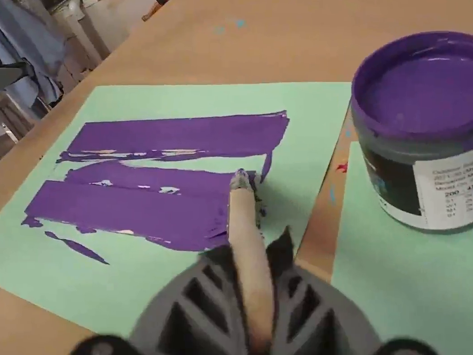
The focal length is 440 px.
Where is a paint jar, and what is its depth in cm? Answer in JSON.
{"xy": [431, 109], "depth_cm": 19.6}
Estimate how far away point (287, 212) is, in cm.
26.3
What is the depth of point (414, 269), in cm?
21.2
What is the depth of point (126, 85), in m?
0.445
